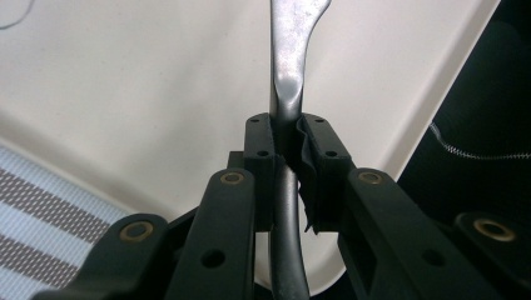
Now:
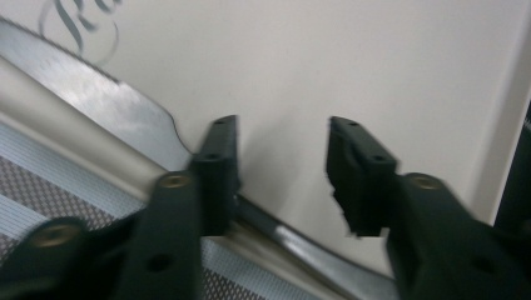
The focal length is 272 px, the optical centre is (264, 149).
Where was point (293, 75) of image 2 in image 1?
[229, 60]
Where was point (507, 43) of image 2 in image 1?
[438, 53]
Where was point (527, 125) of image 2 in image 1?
[433, 130]
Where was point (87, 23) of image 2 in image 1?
out of view
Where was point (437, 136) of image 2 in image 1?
[355, 133]
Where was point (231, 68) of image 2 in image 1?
[164, 44]
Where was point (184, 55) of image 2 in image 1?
[114, 23]
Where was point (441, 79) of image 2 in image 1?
[371, 80]
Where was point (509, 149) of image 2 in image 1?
[408, 151]
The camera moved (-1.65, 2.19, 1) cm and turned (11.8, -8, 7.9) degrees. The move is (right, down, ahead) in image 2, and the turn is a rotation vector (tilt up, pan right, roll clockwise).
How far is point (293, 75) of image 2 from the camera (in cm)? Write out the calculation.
In image 1: (229, 60)
Lens distortion: small
With the camera's turn undone = (229, 60) rotated by (-11.8, 8, -7.9) degrees = (260, 122)
Disparity in y = 122 - 75 = 47 px
Pixels from centre = 122 - 149 = -27 px
Depth = (focal length * move down - pixels from centre * move ahead) / disparity = (272 * 2.19 - (-27) * 1) / 47 = (595.68 - (-27)) / 47 = 622.68 / 47 = 13.2 cm
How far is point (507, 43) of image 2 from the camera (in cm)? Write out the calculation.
In image 1: (438, 53)
Lens distortion: small
With the camera's turn undone = (438, 53) rotated by (-11.8, 8, -7.9) degrees = (472, 80)
Disparity in y = 80 - 43 = 37 px
Pixels from centre = 80 - 149 = -69 px
Depth = (focal length * move down - pixels from centre * move ahead) / disparity = (272 * 2.19 - (-69) * 1) / 37 = (595.68 - (-69)) / 37 = 664.68 / 37 = 18.0 cm
